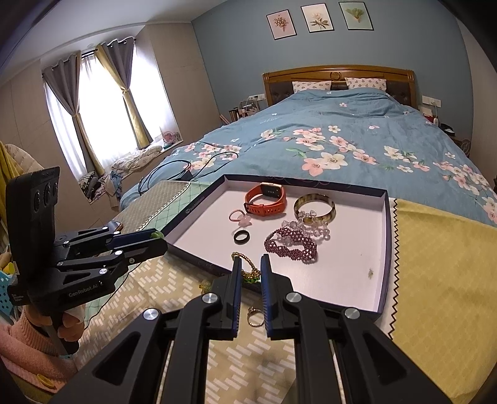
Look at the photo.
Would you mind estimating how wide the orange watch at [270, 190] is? 7.0 cm
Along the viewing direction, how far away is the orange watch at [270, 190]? 31.5 cm
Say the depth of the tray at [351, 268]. 18.3 cm
